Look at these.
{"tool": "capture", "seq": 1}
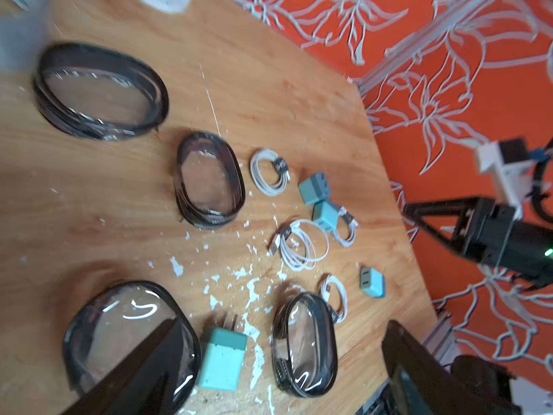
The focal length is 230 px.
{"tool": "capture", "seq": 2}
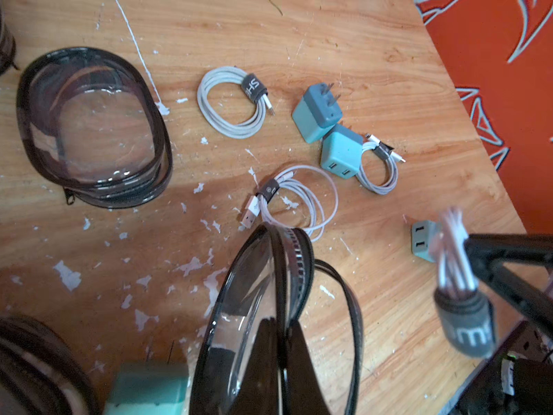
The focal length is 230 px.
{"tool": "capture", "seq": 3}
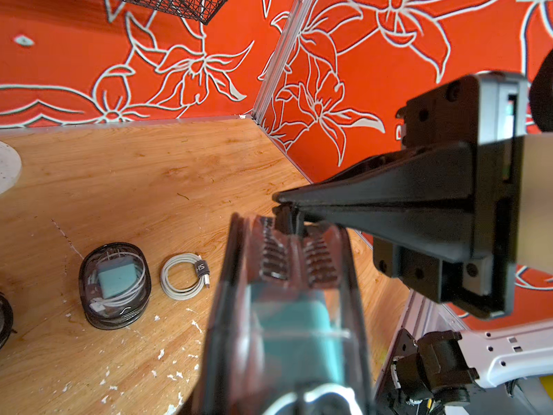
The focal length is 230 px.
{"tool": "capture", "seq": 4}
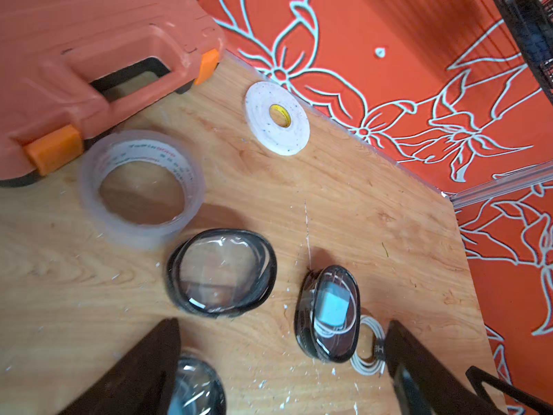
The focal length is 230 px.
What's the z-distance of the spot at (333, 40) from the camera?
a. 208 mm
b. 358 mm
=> b
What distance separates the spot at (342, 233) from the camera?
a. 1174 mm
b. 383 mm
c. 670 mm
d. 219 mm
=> b
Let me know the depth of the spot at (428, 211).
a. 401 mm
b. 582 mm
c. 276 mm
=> b
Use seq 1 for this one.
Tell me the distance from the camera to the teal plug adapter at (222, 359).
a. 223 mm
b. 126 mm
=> a
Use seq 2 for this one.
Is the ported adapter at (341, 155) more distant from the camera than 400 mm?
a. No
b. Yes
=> a
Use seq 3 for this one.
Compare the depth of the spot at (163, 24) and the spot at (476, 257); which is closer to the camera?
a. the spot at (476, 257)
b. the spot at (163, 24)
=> a
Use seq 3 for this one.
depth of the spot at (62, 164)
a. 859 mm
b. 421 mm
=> b
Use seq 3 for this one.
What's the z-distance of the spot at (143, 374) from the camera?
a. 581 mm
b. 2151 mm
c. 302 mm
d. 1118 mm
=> c
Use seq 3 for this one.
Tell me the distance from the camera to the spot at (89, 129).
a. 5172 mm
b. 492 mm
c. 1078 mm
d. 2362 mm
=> b
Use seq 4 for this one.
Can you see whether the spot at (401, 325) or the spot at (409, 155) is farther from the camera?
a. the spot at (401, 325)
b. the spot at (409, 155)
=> b
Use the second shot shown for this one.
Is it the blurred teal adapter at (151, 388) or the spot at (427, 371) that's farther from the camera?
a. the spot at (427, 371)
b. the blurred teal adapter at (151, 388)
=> a
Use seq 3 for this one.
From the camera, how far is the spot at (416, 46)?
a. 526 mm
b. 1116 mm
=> a
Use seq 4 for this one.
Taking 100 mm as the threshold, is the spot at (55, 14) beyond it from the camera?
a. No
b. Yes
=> b
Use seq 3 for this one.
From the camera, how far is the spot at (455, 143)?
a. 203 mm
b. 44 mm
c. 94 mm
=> c
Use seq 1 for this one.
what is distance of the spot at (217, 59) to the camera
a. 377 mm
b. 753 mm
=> a
